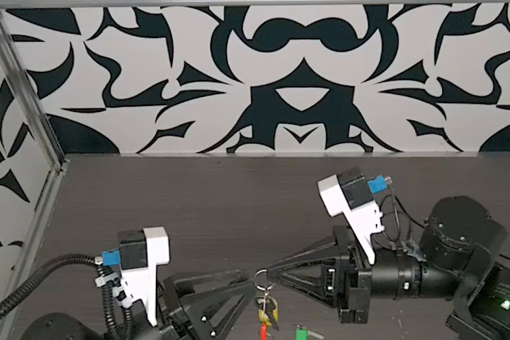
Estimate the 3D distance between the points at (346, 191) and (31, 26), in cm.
83.8
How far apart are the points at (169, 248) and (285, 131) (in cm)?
76.7
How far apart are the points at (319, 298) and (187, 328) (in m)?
0.139
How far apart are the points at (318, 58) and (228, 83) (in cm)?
20.3
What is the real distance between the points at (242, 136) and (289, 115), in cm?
13.1
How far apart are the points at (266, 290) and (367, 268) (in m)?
0.117
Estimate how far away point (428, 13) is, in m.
1.001
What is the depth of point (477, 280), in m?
0.485
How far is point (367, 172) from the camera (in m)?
1.267
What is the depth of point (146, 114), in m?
1.177
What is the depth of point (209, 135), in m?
1.233
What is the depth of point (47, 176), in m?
1.258
